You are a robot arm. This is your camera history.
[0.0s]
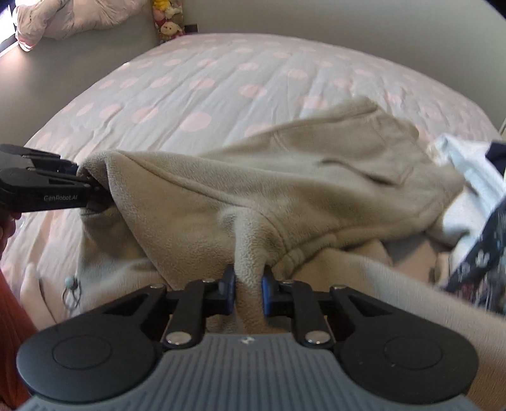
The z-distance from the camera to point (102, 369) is 39 mm.
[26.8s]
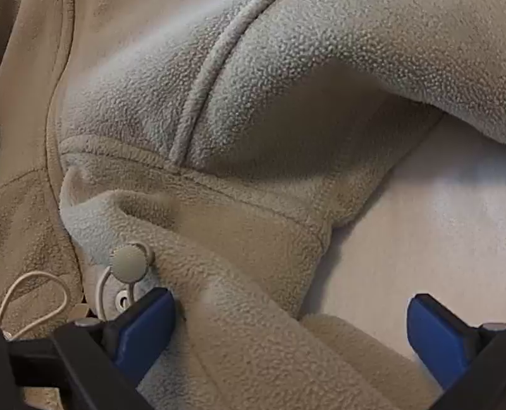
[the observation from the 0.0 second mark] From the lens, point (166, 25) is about 1502 mm away.
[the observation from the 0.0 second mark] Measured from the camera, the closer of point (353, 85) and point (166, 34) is point (353, 85).
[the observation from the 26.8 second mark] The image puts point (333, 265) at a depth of 199 mm.
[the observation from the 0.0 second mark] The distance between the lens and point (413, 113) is 511 mm.
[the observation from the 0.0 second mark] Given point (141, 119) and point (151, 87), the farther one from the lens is point (151, 87).
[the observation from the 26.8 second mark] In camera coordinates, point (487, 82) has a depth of 160 mm.
